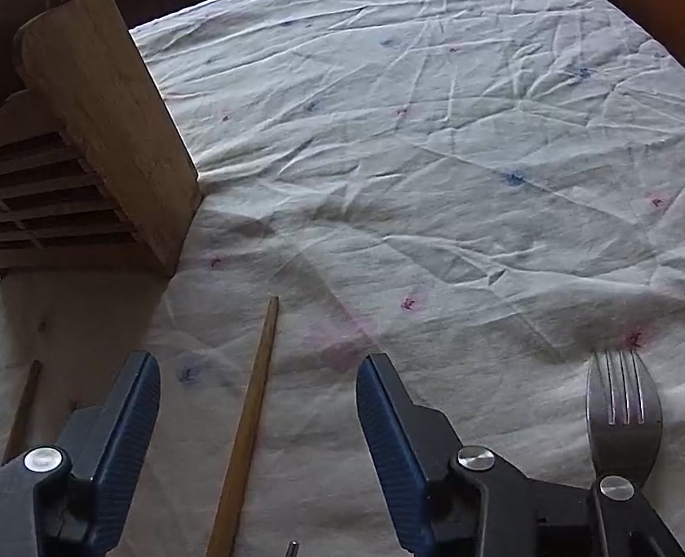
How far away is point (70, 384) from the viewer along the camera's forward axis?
0.208 m

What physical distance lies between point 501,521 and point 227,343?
156 mm

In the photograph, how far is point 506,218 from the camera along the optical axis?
21.3 centimetres

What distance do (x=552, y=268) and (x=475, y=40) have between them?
18.4 cm

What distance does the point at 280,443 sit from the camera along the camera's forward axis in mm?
177

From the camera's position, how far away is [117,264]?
238 millimetres

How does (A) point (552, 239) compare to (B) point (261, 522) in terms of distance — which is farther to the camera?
(A) point (552, 239)

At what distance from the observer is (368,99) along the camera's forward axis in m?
0.284

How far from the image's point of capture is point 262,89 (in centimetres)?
31.8

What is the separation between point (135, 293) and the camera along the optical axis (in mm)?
235

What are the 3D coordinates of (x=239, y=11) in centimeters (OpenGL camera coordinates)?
(-8.6, 24.0, -39.9)

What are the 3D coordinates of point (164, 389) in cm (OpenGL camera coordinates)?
(-7.4, -4.8, -19.9)

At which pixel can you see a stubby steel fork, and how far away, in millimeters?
[624, 404], 148 millimeters

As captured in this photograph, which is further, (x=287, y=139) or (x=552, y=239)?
(x=287, y=139)

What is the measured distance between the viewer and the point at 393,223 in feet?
0.742

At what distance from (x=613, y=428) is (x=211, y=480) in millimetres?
142

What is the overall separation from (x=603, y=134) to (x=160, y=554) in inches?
10.74

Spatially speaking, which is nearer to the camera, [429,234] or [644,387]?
[644,387]
